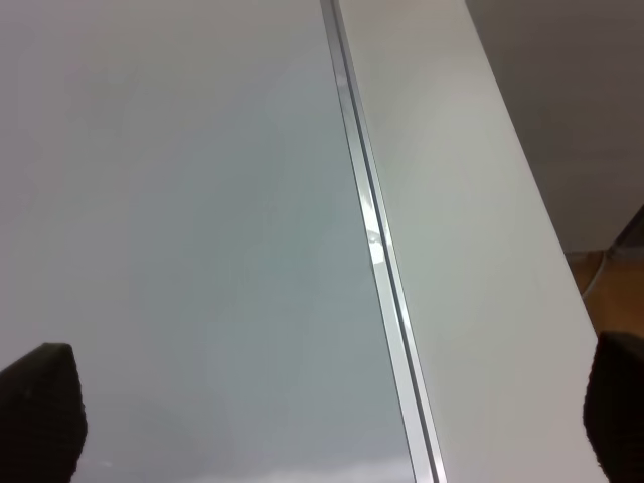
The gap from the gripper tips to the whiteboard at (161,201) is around 362 mm.
